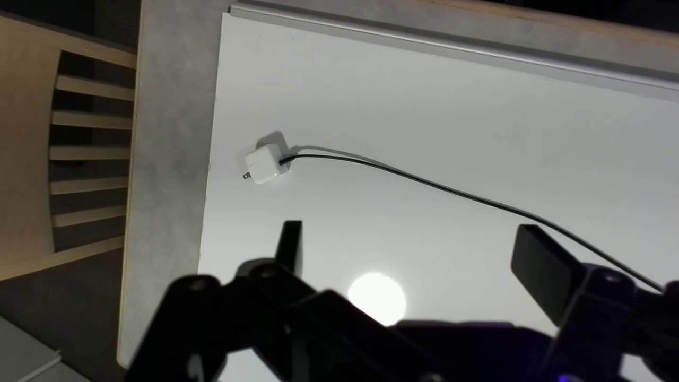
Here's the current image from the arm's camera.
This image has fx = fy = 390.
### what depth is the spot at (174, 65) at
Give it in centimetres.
About 59.0 cm

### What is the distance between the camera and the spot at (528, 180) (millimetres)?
About 434 mm

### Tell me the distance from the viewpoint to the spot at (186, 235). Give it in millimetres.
About 657 mm

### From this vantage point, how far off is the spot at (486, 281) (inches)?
About 18.8 in

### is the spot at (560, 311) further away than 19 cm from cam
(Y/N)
N

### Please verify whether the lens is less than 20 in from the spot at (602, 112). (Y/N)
Y

